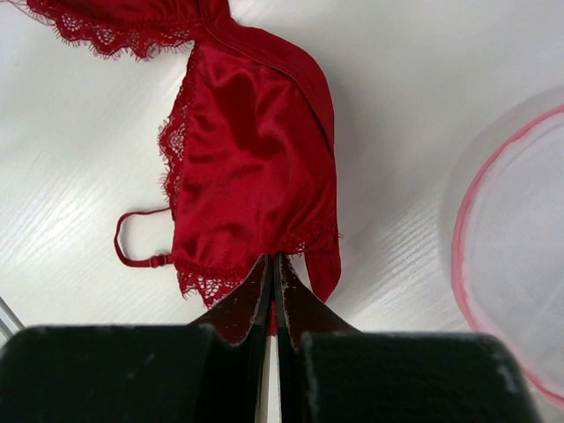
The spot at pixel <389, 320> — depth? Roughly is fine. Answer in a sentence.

The distance between the lens and the spot at pixel <389, 320> is 22cm.

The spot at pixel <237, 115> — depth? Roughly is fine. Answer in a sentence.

The distance between the lens and the spot at pixel <237, 115> is 20cm.

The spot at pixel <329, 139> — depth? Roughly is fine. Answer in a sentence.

The distance between the lens and the spot at pixel <329, 139> is 17cm.

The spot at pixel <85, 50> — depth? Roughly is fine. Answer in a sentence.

The distance between the lens and the spot at pixel <85, 50> is 23cm.

